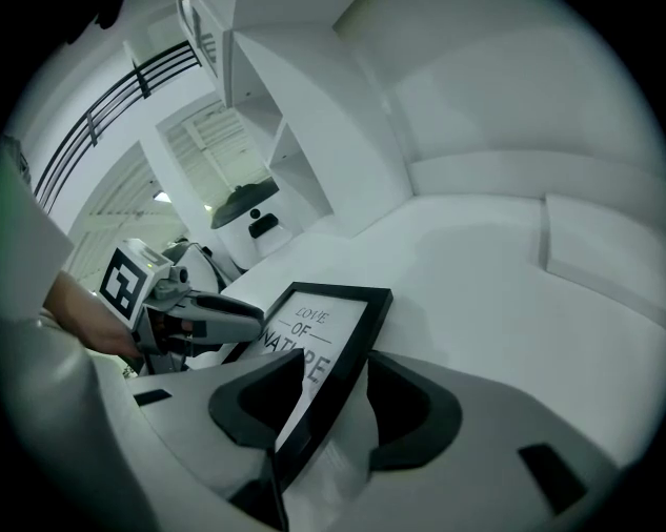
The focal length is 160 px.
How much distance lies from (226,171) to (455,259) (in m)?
4.002

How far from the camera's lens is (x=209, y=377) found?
53 mm

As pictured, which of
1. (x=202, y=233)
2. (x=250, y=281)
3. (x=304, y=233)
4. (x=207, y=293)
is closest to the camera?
(x=207, y=293)

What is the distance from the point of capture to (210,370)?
60 millimetres

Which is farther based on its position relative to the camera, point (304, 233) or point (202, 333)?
point (304, 233)

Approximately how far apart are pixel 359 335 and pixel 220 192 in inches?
176.49

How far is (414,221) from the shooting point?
0.254m

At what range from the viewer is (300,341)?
0.141 m

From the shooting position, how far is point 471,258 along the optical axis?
0.136 metres

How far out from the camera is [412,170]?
318 mm

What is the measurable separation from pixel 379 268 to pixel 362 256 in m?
0.050

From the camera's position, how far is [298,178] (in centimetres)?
46.8

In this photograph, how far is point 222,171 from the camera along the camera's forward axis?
2585 millimetres

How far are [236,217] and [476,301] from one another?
894 mm

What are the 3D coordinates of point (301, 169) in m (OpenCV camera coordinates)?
(-0.102, -0.311, 0.464)

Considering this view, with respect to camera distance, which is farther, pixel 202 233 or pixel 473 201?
pixel 202 233

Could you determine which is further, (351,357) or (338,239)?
(338,239)

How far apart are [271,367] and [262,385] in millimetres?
12

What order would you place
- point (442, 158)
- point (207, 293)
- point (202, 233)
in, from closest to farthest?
point (207, 293), point (442, 158), point (202, 233)

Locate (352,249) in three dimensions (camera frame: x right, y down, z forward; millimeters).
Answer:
(35, -28, 272)

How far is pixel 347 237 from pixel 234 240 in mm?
694

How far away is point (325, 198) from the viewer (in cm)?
52.9

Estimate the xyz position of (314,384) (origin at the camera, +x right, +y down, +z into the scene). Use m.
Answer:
(-0.016, 0.097, 0.112)
